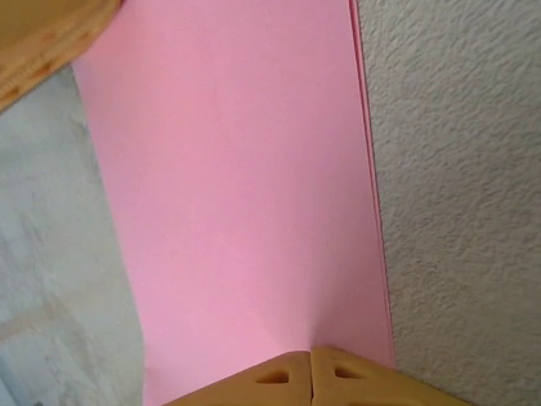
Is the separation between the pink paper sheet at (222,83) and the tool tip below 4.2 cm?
no
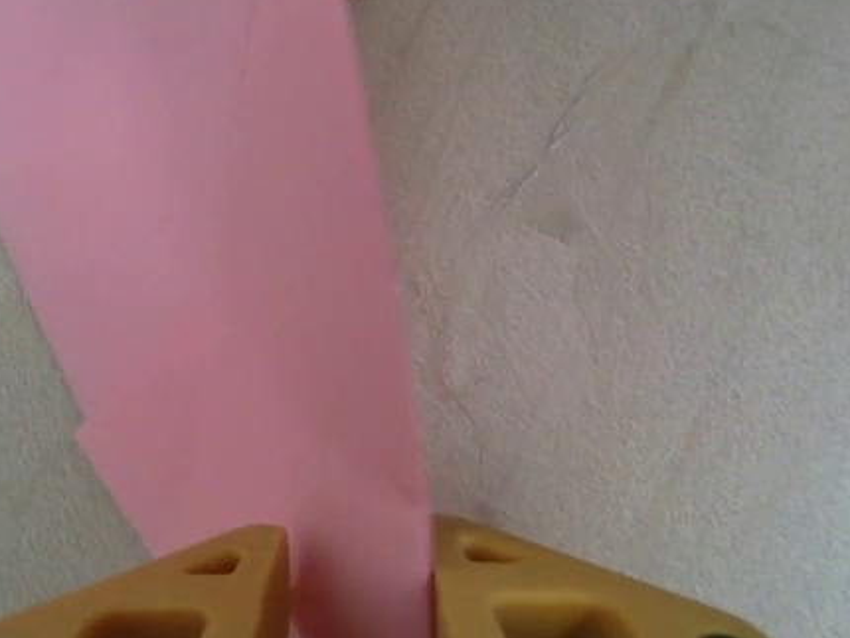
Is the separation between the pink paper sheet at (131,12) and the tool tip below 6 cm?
no
